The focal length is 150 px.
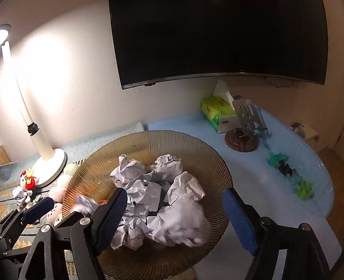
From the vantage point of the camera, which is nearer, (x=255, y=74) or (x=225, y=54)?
(x=225, y=54)

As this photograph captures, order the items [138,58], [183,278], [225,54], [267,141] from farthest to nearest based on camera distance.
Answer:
1. [267,141]
2. [225,54]
3. [138,58]
4. [183,278]

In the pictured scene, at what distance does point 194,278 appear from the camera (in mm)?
141

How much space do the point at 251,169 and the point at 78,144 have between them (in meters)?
0.492

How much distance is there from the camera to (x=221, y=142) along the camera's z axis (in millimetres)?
377

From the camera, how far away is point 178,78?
317 mm

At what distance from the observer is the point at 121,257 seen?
0.150 m

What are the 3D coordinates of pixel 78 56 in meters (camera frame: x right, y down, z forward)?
(-0.246, -0.226, 0.300)

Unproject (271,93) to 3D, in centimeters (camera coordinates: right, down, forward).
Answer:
(41.6, -20.0, 51.4)

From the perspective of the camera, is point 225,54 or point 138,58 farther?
point 225,54

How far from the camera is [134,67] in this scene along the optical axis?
0.915 feet

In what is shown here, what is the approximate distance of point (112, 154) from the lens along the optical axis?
28.7 centimetres

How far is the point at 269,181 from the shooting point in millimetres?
261

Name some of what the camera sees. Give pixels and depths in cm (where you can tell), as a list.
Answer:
- tissue box (217, 113): 39.2 cm
- phone stand (243, 132)
- dark monitor (217, 29): 26.2 cm
- amber ribbed glass bowl (93, 167)

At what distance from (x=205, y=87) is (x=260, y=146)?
24.5 centimetres

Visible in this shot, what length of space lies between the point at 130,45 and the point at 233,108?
30.2 cm

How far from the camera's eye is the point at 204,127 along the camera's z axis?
1.432 feet

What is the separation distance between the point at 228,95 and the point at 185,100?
0.456 feet
